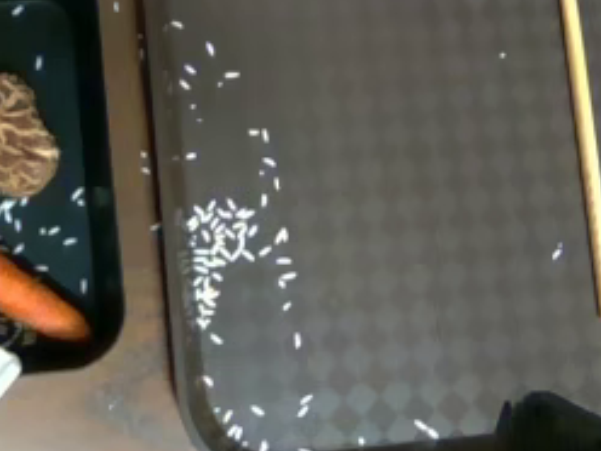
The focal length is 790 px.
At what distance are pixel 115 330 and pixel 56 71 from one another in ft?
0.42

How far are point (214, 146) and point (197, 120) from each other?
1.5cm

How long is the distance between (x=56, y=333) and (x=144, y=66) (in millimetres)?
135

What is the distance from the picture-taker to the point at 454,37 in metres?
0.42

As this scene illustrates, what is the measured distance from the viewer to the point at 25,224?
1.147 feet

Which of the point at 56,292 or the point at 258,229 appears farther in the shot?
the point at 258,229

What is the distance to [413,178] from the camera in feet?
1.34

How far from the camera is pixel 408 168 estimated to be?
0.41 metres

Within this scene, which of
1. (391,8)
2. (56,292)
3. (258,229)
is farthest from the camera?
(391,8)

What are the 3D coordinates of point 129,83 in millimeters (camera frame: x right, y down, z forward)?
(-83, -69, 372)

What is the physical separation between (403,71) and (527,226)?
3.84 inches

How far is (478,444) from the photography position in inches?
15.79

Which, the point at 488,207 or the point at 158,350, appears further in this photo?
the point at 488,207

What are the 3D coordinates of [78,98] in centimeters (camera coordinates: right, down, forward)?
(-10.6, -6.1, 36.3)

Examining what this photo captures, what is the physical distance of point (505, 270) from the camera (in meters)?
0.42

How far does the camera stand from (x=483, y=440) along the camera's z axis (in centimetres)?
40.2

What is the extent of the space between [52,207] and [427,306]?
185 mm

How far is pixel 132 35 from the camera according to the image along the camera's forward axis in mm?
375

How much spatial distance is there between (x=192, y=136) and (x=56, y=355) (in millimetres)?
121

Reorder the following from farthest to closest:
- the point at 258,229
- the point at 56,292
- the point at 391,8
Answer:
the point at 391,8, the point at 258,229, the point at 56,292

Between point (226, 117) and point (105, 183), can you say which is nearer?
point (105, 183)

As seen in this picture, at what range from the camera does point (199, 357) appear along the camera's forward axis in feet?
1.21

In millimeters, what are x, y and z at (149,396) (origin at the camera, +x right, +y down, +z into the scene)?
(-70, 78, 362)
